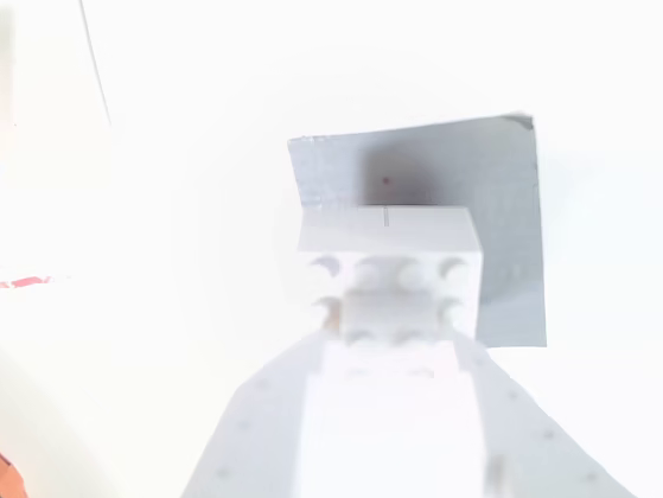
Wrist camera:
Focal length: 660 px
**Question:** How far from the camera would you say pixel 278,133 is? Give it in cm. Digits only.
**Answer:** 13.8

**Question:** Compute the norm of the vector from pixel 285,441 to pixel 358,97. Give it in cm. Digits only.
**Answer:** 7.4

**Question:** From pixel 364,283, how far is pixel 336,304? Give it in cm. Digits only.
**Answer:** 0.6

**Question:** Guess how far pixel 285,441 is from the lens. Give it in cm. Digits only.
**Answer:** 8.5

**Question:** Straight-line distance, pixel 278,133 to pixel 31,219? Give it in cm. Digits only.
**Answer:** 8.1

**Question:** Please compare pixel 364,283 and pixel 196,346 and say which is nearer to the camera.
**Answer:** pixel 364,283

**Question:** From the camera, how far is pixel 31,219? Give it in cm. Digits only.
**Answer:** 16.4

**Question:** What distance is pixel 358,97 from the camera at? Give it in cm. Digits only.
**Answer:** 13.1

